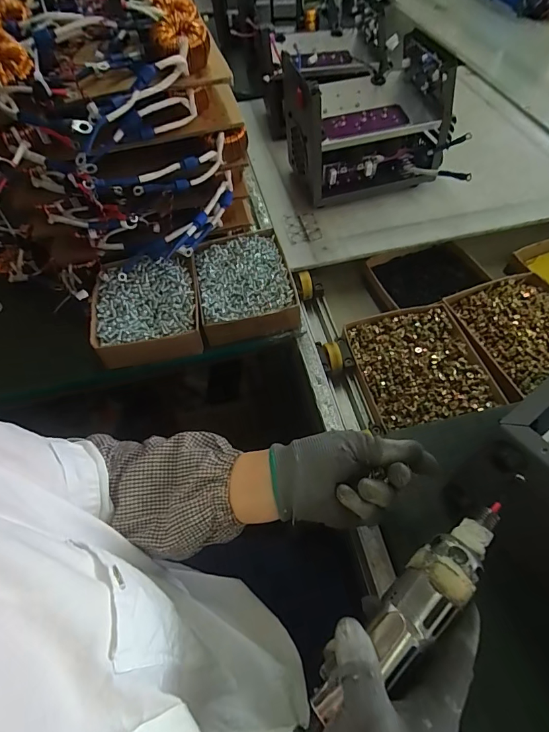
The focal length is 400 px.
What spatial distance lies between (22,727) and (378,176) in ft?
2.617

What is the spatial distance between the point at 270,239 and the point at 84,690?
1.799 feet

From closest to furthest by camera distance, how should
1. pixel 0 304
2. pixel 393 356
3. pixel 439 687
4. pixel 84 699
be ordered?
pixel 84 699 → pixel 439 687 → pixel 393 356 → pixel 0 304

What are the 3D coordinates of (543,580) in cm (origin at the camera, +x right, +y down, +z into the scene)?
(22.9, 18.3, 34.3)

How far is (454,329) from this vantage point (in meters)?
0.580

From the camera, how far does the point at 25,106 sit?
432 millimetres

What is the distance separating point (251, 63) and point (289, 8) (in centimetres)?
17.9

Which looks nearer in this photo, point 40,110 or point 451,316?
point 40,110

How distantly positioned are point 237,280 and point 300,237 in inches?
6.85

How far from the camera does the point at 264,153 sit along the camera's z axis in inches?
33.32

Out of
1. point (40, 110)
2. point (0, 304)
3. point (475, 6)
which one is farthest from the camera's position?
point (475, 6)

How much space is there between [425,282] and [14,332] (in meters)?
0.660

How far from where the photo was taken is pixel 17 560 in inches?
8.94

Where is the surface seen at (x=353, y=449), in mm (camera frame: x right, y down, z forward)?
(68, 71, 346)

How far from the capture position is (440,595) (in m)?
0.266

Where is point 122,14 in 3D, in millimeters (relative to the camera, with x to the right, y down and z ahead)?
(-185, -426, 487)

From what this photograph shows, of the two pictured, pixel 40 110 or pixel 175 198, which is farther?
pixel 175 198

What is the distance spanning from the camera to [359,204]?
70.0 centimetres

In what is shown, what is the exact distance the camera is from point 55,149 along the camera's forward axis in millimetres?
497

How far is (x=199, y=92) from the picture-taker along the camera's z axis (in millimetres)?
501

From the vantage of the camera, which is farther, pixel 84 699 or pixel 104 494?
pixel 104 494

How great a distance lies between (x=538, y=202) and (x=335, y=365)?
47.8 cm

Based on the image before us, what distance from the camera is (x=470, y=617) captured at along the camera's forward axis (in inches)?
10.66
